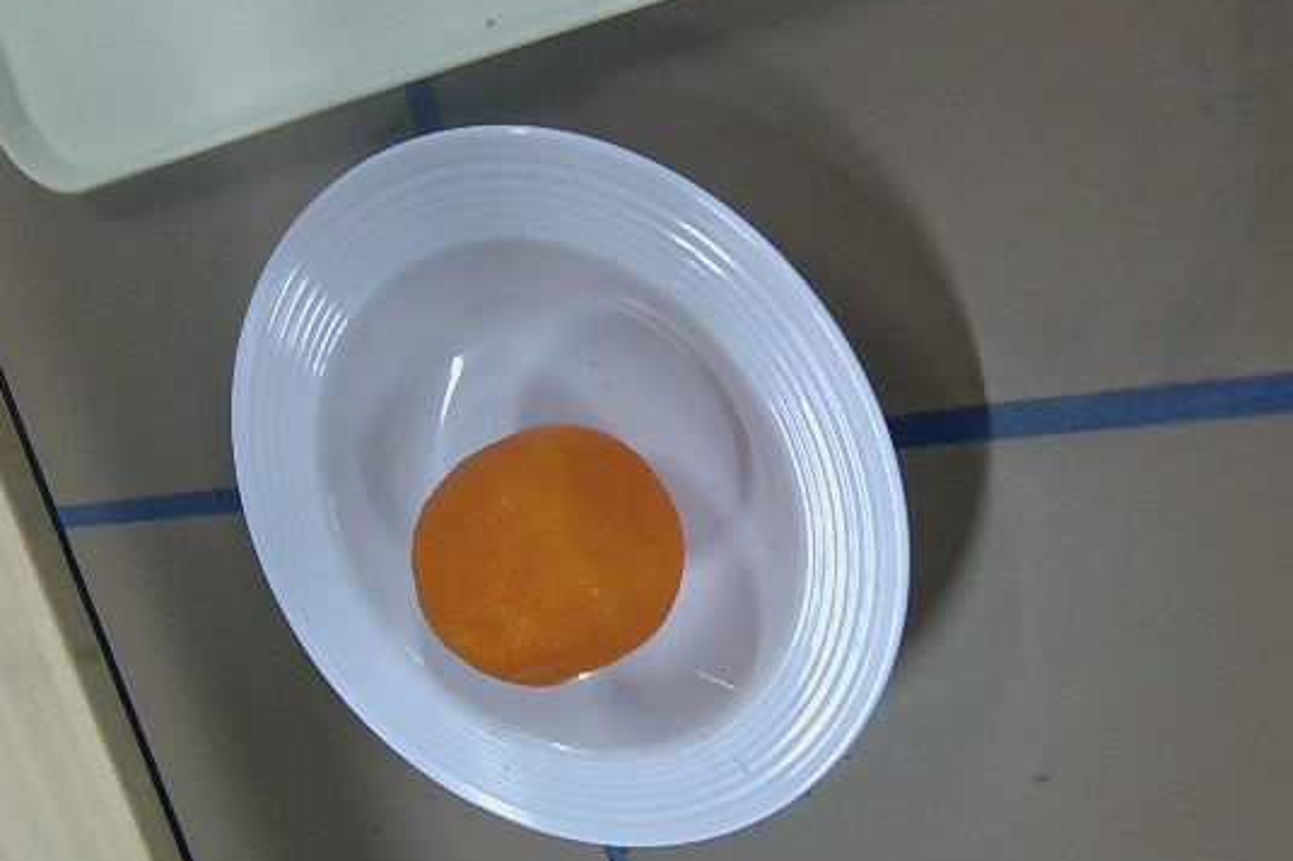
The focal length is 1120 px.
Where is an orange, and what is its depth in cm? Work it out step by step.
Pixel: (548, 546)
Edge pixels: (424, 616), (668, 494)
Size in pixels = √((668 − 424)² + (616 − 494)²) = 273 px
Actual size ≈ 7.6 cm
Distance from the camera = focal length × actual size / size in pixels = 1120 × 7.6 / 273 = 31.2 cm
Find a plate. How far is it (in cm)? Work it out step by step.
Pixel: (488, 283)
Edge pixels: (357, 167), (783, 805)
Size in pixels = √((783 − 357)² + (805 − 167)²) = 767 px
Actual size ≈ 21.8 cm
Distance from the camera = focal length × actual size / size in pixels = 1120 × 21.8 / 767 = 31.8 cm
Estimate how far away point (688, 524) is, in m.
0.342
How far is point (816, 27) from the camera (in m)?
0.279
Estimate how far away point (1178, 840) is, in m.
0.314
